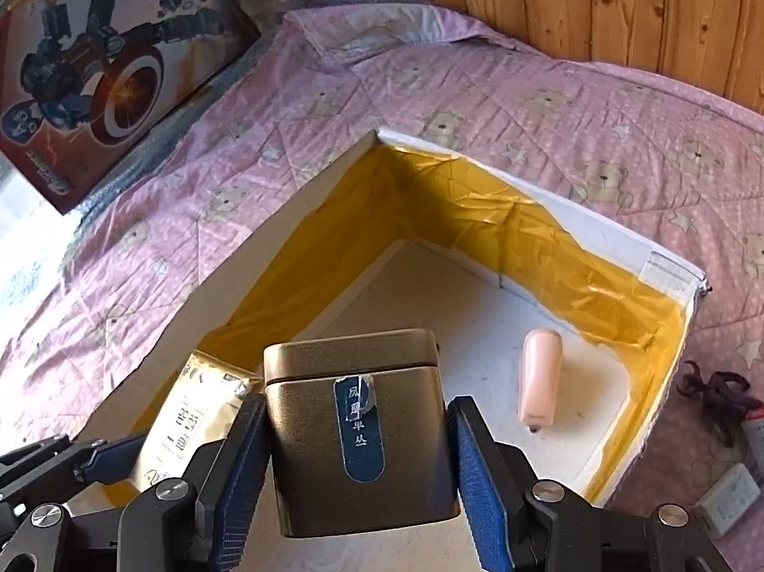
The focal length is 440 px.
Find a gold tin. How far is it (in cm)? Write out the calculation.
Position in the image: (362, 458)
Edges: (274, 443), (445, 422)
Span in pixels = sqrt((445 - 274)^2 + (443 - 422)^2) = 172 px
Real span ≈ 4.3 cm
Distance from the camera = focal length * real span / span in pixels = 440 * 4.3 / 172 = 11.0 cm
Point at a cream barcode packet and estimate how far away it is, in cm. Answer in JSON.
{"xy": [208, 393], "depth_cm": 17.5}
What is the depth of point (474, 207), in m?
0.272
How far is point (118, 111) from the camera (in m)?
0.567
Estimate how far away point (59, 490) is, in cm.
15.1
